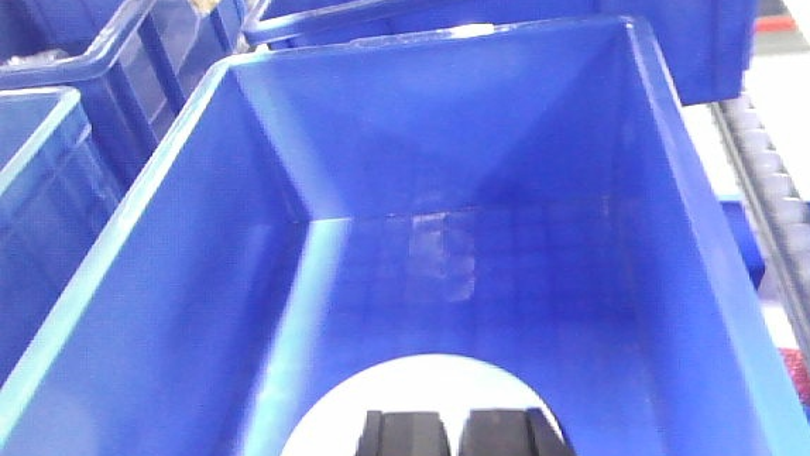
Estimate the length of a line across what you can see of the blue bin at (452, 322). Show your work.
Actual size ≈ 34.7 cm
Edge pixels: (47, 321), (762, 324)
Size in the image = √((762 - 47)² + (324 - 321)²) = 715 px
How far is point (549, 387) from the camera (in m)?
0.495
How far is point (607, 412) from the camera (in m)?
0.471
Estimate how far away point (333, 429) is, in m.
0.474
